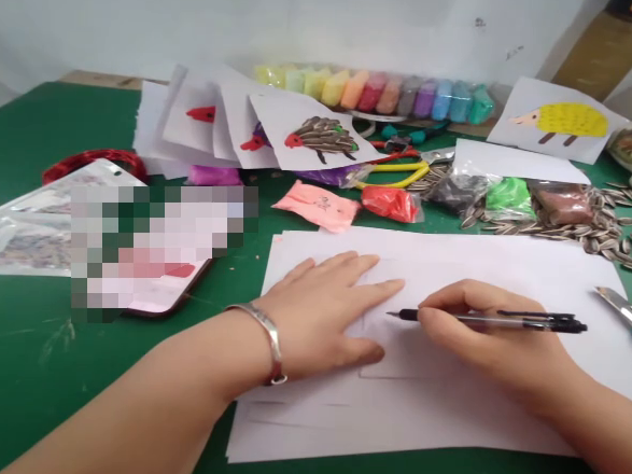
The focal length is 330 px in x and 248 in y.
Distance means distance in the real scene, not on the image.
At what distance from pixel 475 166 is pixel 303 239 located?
0.224 m

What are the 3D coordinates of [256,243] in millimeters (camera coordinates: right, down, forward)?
(-53, 7, 332)

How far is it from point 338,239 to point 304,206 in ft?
0.192

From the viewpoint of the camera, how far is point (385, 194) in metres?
0.328

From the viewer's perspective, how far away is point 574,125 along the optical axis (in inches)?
14.29

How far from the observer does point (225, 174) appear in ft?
1.215

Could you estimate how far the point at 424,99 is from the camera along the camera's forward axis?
403 mm

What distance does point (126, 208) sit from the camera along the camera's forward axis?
1.261ft

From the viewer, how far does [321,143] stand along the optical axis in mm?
357

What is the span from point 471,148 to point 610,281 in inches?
9.94

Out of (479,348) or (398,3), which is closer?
(479,348)

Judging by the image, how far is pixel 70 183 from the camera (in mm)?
379

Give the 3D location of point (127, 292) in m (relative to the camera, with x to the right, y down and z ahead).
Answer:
(-0.141, 0.056, 0.295)

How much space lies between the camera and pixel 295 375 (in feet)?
0.623

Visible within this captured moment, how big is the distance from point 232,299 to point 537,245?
29.2 centimetres

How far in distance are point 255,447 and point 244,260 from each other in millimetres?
175

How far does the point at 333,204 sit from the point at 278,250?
0.085 meters

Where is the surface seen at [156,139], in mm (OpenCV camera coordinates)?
(-137, -114, 324)

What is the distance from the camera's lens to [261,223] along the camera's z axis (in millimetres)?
345
